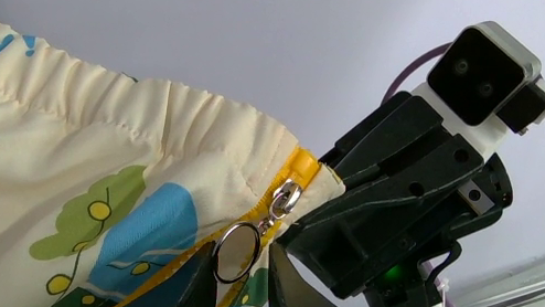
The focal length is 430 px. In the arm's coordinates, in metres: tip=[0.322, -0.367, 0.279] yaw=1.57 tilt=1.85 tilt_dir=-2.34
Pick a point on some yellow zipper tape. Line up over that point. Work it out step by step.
Yellow zipper tape: at (301, 167)
Going straight down, the gripper lands at: (240, 251)
Offset right in the image: about -0.019 m (as if seen from straight overhead; perspective puts the point's pixel right of the landing spot)
Offset up in the image: about 0.008 m
Image right, in the arm's axes = (cos(yaw), sin(yaw)) = (cos(1.57), sin(1.57)) = (0.001, 1.000)
Image up, in the arm's axes = (-sin(yaw), cos(yaw)) = (-1.000, 0.001)
Move = offset right * image right + offset up * image up = -0.019 * (0.001, 1.000) + 0.008 * (-1.000, 0.001) = (-0.008, -0.019) m
New position = tip + move = (0.322, -0.367) + (-0.008, -0.019) = (0.314, -0.386) m
Distance to move = sqrt((-0.008)^2 + (-0.019)^2) = 0.021 m
Already lined up (within 0.02 m)? 0.021 >= 0.02, so no
